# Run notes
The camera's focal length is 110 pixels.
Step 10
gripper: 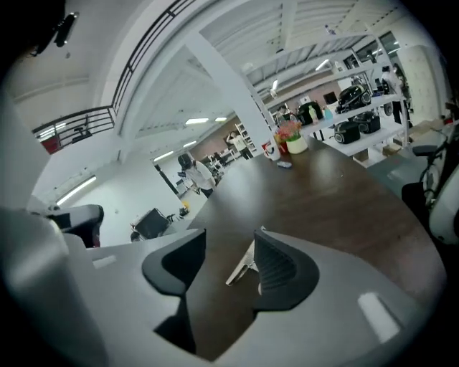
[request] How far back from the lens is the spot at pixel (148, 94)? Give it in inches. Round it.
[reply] 43 inches
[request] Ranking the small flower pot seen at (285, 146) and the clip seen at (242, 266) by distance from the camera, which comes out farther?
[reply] the small flower pot
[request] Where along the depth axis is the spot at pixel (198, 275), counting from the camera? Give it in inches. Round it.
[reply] 10 inches
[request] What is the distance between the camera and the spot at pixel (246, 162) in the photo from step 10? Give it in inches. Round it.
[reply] 38 inches
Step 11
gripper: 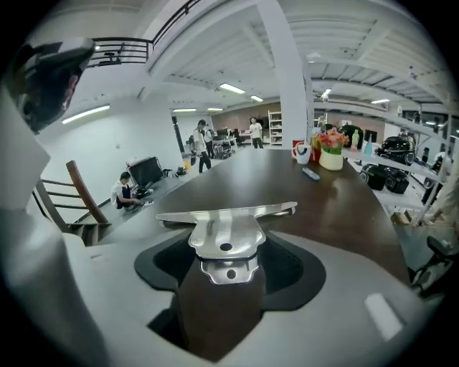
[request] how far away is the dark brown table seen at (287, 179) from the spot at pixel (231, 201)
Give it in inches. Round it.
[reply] 10 inches
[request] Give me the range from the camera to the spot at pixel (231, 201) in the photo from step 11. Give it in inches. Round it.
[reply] 14 inches
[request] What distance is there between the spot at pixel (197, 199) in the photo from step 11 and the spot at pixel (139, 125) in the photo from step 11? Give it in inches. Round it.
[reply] 142 inches
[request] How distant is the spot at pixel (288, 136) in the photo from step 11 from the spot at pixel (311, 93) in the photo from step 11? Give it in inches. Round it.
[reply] 16 inches
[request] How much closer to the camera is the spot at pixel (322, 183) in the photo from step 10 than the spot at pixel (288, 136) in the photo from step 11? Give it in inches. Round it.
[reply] 21 inches
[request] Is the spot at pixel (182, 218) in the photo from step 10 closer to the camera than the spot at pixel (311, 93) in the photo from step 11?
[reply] no
